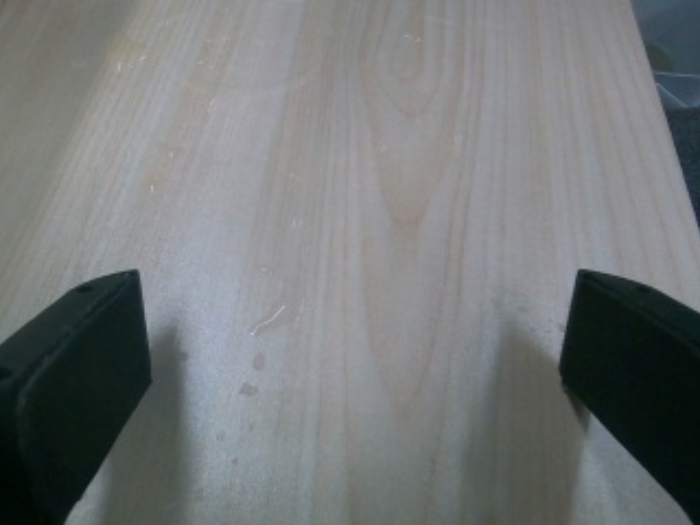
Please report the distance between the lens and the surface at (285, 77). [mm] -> Approximately 139 mm.
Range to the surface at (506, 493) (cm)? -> I'd estimate 9.1 cm.
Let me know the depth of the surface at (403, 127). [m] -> Around 0.133 m.
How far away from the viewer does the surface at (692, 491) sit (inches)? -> It's roughly 2.7 in from the lens.
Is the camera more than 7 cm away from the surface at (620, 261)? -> yes
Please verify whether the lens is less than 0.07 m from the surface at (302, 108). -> no
